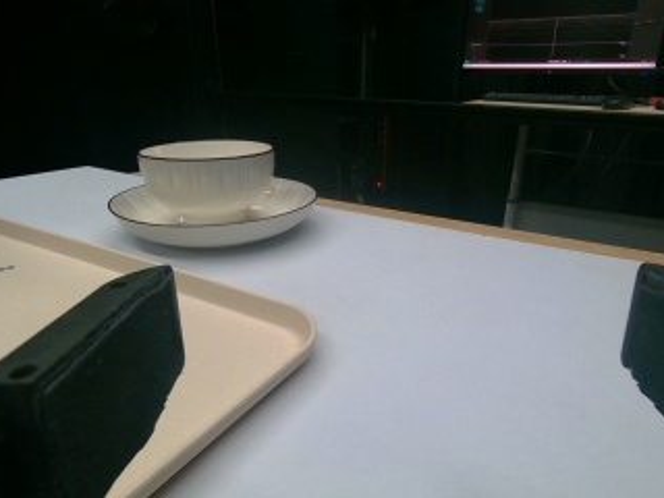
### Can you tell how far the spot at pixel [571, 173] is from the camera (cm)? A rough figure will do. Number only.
153

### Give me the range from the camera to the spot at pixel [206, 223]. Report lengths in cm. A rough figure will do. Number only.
41

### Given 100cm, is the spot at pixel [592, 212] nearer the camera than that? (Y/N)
N

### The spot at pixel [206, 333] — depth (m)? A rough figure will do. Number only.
0.25

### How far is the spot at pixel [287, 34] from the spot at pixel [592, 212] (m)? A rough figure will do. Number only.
1.18

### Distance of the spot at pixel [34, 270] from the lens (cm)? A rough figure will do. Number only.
33

